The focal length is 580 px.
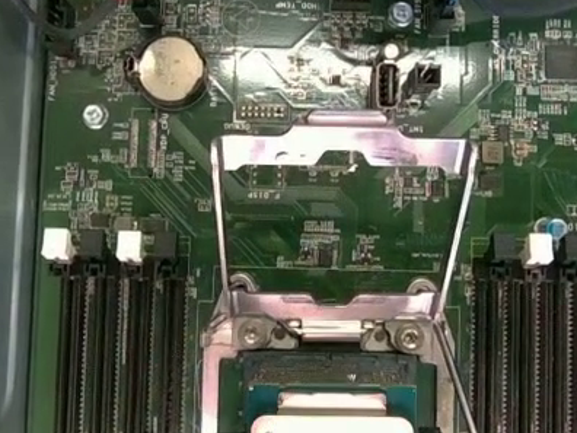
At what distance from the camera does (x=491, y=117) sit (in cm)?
18.0

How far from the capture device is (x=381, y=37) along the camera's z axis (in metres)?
0.182

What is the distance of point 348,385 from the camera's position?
15.4 centimetres

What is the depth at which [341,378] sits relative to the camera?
15.6cm

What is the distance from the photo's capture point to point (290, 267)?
0.580 ft

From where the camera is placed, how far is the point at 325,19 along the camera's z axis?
18.2 cm

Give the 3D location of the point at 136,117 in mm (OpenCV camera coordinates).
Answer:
(-47, -31, 180)

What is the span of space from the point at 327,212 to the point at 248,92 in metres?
0.045

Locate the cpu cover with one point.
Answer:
[343, 150]

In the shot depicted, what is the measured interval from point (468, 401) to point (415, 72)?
100 mm

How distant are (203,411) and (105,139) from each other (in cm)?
8.8

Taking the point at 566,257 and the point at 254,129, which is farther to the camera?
the point at 254,129

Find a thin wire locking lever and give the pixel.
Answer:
[466, 413]

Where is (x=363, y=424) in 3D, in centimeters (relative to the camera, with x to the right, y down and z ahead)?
(1.9, 5.3, 14.7)

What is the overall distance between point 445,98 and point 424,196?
3.2cm

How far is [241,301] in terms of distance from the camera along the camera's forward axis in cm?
17.1

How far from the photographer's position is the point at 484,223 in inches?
7.00
